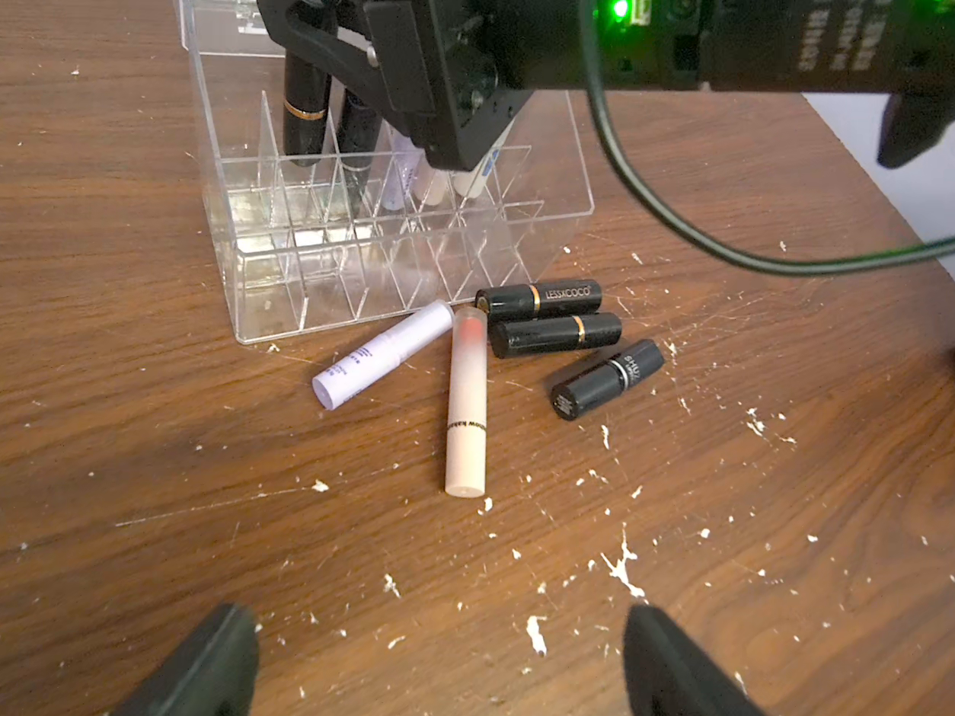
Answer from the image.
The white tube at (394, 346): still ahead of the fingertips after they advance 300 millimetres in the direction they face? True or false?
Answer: false
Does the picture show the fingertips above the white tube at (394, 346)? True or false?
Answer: False.
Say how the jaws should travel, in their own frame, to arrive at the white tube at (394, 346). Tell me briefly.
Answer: You'd move 19 millimetres left, 37 millimetres down and 161 millimetres forward.
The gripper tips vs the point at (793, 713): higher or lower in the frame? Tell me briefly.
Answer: In the frame, the gripper tips appear higher than the point at (793, 713).
